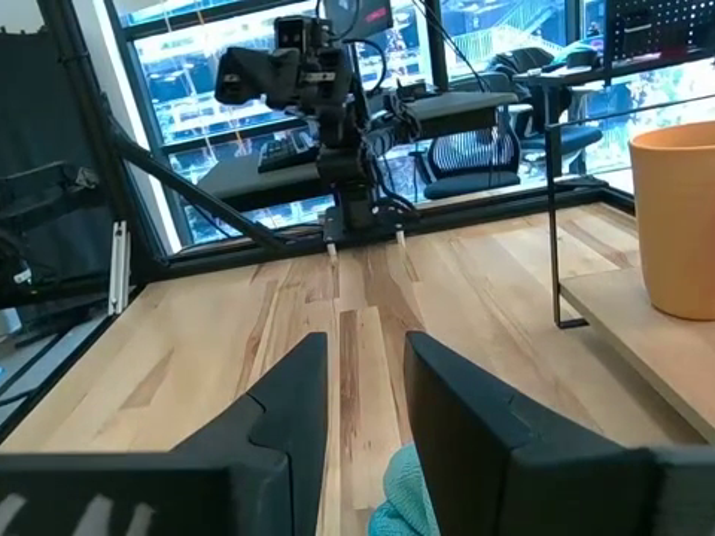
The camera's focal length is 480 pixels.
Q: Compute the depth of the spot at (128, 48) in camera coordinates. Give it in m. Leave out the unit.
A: 3.728
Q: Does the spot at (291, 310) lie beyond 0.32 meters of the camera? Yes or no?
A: yes
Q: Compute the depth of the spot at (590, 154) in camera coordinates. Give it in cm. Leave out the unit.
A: 339.4
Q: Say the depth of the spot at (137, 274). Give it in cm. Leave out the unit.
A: 78.3
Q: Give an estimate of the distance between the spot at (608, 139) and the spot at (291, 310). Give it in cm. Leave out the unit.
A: 337.4
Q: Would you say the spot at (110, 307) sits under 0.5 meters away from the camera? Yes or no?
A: no
